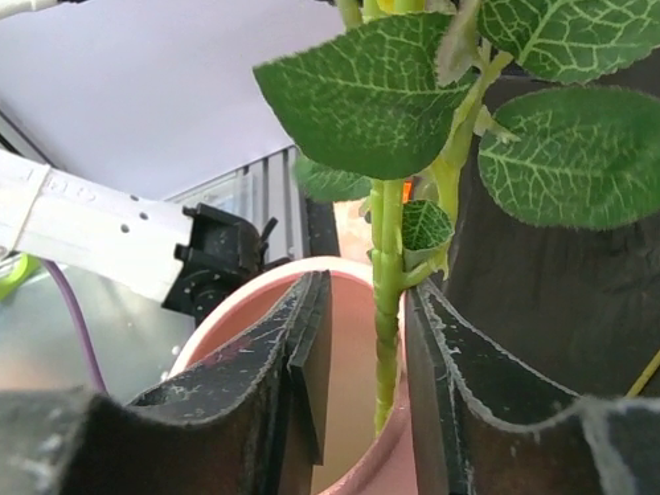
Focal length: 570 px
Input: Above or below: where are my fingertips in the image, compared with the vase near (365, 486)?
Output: above
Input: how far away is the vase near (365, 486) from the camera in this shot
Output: 13.8 cm
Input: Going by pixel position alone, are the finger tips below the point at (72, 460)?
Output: no
